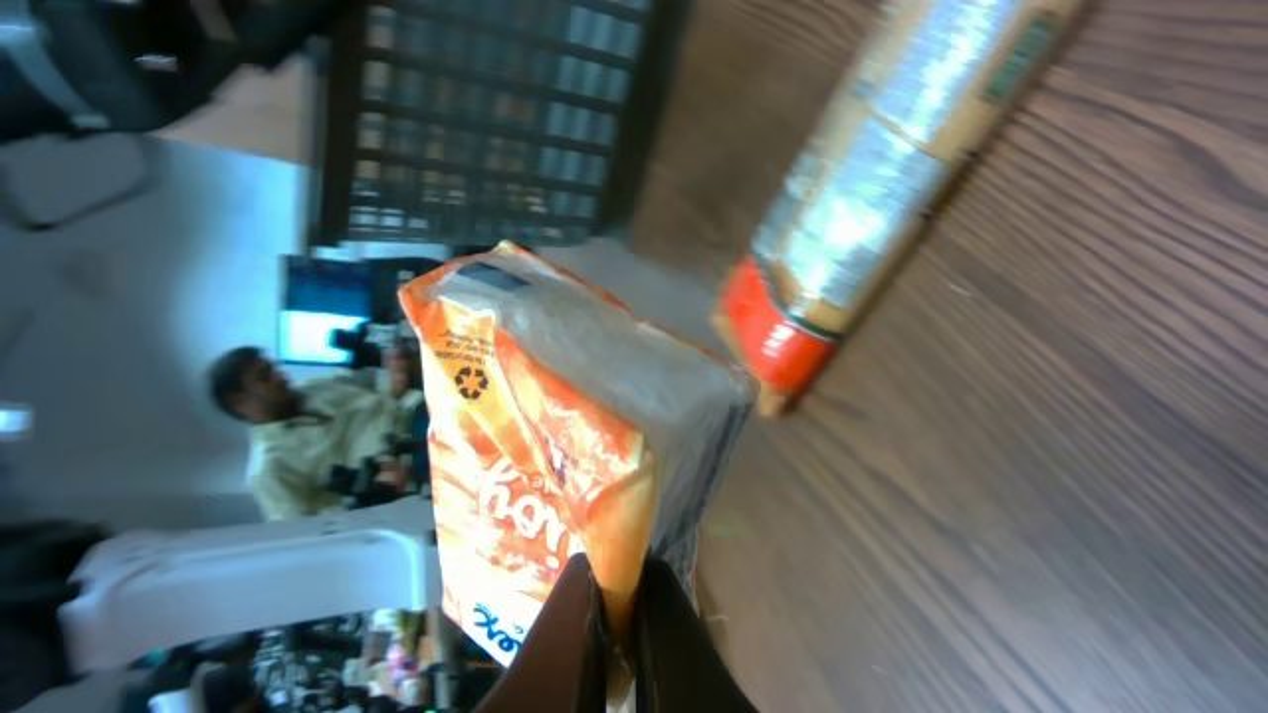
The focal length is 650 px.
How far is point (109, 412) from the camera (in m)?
3.015
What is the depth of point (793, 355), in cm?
33.9
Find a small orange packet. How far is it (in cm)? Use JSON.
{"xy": [591, 412], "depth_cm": 8.8}
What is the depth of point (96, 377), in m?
2.953
